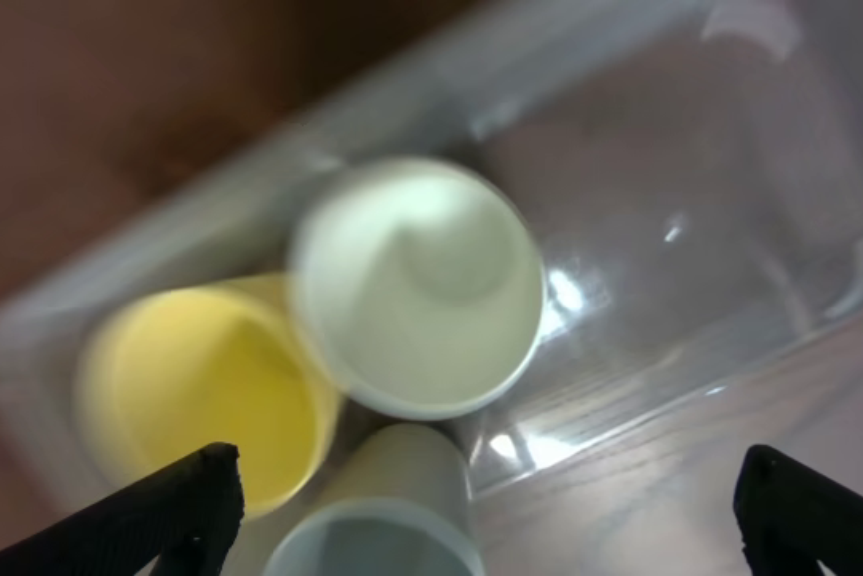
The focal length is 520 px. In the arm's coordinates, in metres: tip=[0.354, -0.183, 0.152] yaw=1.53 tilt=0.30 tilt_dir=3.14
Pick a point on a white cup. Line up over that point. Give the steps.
White cup: at (419, 295)
Spot straight below the gripper: (481, 356)
Error right in the image ≈ -0.022 m
Error up in the image ≈ 0.018 m
Image right, in the arm's axes = (cos(yaw), sin(yaw)) = (cos(1.53), sin(1.53)) = (0.041, 0.999)
Image up, in the arm's axes = (-sin(yaw), cos(yaw)) = (-0.999, 0.041)
Move = error right * image right + error up * image up = -0.022 * (0.041, 0.999) + 0.018 * (-0.999, 0.041) = (-0.019, -0.021) m
Goal = tip + move = (0.354, -0.183) + (-0.019, -0.021) = (0.335, -0.204) m
Length of the move = sqrt((-0.019)^2 + (-0.021)^2) = 0.028 m
Lined up before the move (within 0.02 m)? 0.028 >= 0.02, so no
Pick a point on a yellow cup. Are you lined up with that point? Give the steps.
Yellow cup: at (198, 376)
Spot straight below the gripper: (481, 356)
Error right in the image ≈ -0.102 m
Error up in the image ≈ -0.013 m
Image right, in the arm's axes = (cos(yaw), sin(yaw)) = (cos(1.53), sin(1.53)) = (0.041, 0.999)
Image up, in the arm's axes = (-sin(yaw), cos(yaw)) = (-0.999, 0.041)
Move = error right * image right + error up * image up = -0.102 * (0.041, 0.999) + (-0.013) * (-0.999, 0.041) = (0.009, -0.102) m
Goal = tip + move = (0.354, -0.183) + (0.009, -0.102) = (0.363, -0.285) m
Length of the move = sqrt(0.009^2 + (-0.102)^2) = 0.102 m
Lined up (within 0.02 m)? 0.102 >= 0.02, so no
